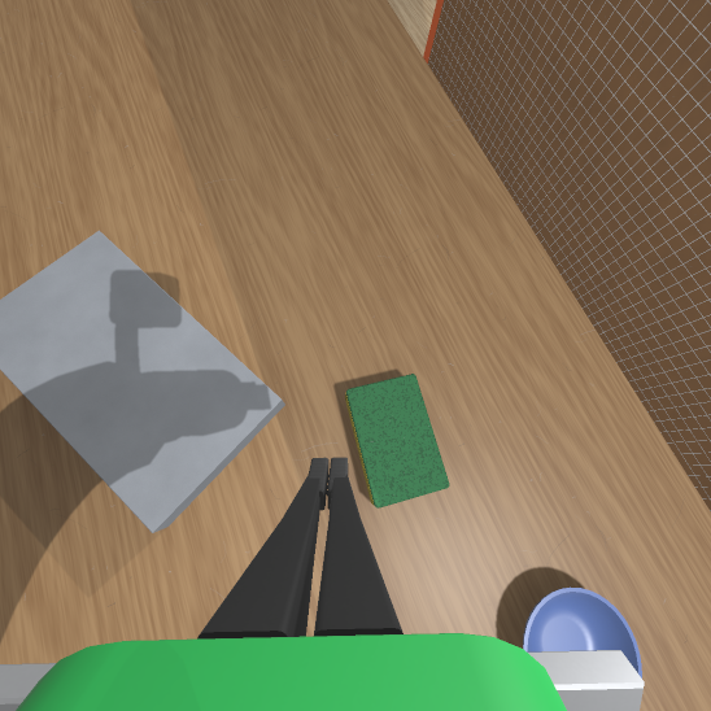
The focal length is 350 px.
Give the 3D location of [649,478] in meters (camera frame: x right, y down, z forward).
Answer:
(0.283, 0.117, 0.337)

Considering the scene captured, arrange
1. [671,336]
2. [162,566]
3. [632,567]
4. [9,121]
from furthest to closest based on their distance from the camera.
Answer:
[671,336]
[9,121]
[632,567]
[162,566]

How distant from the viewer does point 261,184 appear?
0.399 meters

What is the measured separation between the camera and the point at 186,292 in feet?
1.159

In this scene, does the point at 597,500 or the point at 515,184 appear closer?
the point at 597,500

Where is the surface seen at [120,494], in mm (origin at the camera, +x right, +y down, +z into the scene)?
(-181, 107, 269)

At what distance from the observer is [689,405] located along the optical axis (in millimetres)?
566

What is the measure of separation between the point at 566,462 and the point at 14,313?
51.8 cm

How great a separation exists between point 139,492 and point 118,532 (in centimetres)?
5.1

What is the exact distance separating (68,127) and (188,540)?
471mm

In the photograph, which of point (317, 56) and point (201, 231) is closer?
point (201, 231)

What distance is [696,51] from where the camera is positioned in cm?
41.2

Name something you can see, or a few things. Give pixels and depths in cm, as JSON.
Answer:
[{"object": "box", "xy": [129, 378], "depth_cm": 29.5}, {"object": "bowl", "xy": [579, 626], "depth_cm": 29.2}, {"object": "sponge", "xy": [395, 440], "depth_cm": 30.0}]

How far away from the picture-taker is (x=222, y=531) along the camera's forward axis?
0.294 metres

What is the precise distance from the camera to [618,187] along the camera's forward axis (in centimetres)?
54.8

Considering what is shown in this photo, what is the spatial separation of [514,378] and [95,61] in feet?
2.057

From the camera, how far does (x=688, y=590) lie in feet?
1.020

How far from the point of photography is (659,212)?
50.7 centimetres
